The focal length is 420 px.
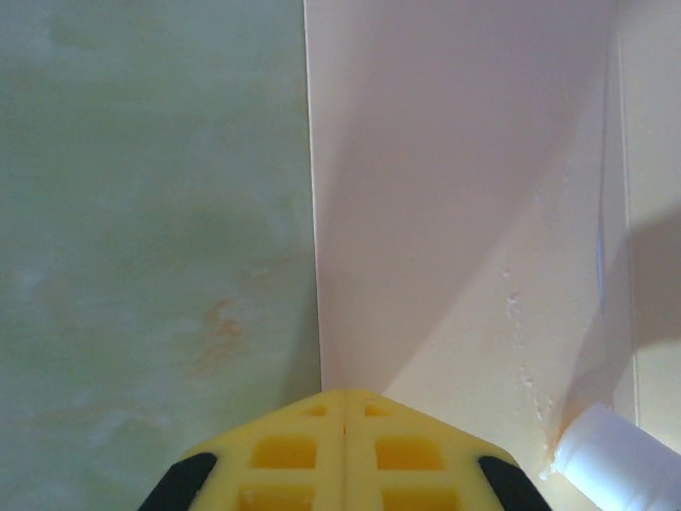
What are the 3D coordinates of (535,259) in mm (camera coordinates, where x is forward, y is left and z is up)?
(112, -53, -1)

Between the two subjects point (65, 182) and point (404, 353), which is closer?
point (65, 182)

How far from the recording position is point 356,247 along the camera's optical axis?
0.307 feet

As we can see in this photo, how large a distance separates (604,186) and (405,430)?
9.8 cm

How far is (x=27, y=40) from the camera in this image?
0.073 metres

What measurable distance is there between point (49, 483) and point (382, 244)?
78 mm

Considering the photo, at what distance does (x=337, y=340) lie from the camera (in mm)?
92

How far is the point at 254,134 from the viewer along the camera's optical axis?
88 millimetres

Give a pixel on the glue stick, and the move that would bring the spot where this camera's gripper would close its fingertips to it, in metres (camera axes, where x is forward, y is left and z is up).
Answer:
(619, 470), offset (0.005, -0.067, -0.022)

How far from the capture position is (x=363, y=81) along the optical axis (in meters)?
0.095

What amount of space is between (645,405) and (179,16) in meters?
0.164

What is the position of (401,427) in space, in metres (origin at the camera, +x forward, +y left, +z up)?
(0.074, -0.011, -0.030)

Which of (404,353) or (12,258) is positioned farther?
(404,353)

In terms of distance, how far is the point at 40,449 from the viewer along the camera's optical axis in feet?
0.238

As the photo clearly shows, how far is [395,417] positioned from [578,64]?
0.368 feet

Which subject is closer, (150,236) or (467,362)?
(150,236)

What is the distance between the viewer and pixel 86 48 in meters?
0.076

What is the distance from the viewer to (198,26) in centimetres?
8.4
